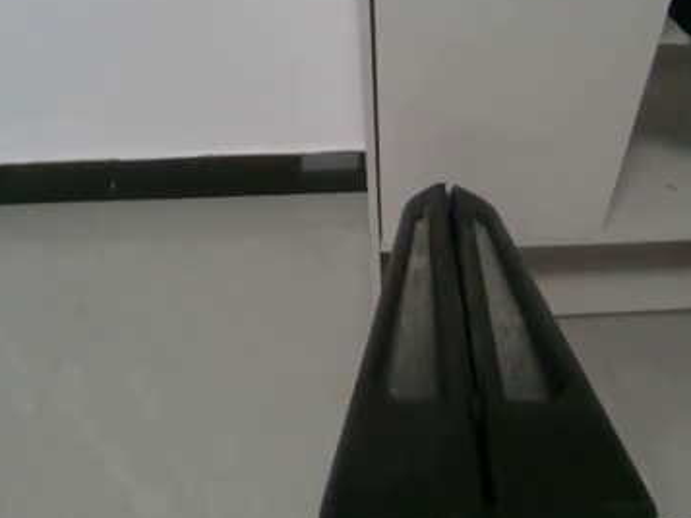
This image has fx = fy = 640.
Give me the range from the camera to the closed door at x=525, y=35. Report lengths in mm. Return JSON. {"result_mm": 447}
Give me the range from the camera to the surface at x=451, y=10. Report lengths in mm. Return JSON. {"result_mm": 432}
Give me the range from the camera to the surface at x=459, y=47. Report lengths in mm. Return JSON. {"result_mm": 453}
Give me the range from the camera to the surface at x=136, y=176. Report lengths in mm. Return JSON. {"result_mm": 841}
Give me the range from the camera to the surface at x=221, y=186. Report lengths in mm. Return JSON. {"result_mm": 851}
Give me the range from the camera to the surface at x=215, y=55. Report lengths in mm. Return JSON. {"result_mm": 725}
